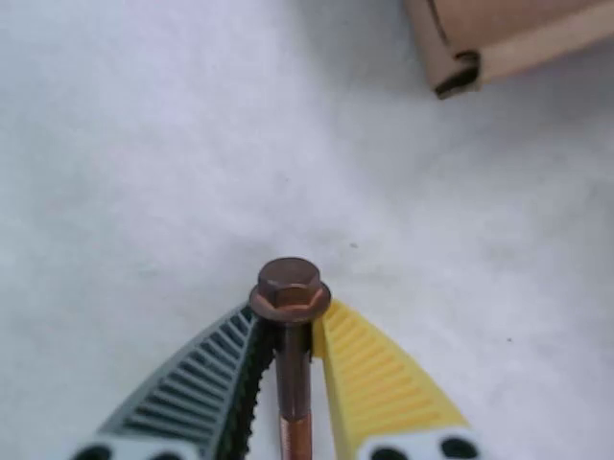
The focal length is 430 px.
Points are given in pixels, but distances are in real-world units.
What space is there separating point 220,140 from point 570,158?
0.108 m

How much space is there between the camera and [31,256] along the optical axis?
0.159 meters

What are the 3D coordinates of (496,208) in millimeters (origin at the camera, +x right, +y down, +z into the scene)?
(58, -7, 134)

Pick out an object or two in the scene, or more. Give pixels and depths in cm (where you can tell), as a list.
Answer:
- copper hex-head bolt (290, 287): 11.1 cm
- box (500, 43)

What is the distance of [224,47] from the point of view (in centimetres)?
13.7

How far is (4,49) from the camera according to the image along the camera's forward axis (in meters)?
0.150

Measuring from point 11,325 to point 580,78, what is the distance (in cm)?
21.2

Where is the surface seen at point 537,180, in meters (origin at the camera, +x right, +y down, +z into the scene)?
(0.070, -0.015, 0.131)

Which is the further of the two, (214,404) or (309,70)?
(309,70)

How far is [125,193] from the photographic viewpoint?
0.489 ft

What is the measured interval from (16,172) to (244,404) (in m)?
0.124

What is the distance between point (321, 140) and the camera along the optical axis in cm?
13.7

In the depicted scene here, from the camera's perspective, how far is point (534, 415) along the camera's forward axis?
141 millimetres

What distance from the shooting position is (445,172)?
5.28 inches

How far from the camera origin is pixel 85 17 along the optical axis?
0.143m

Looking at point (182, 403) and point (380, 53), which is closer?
point (182, 403)

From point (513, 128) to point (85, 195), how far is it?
14.1 centimetres
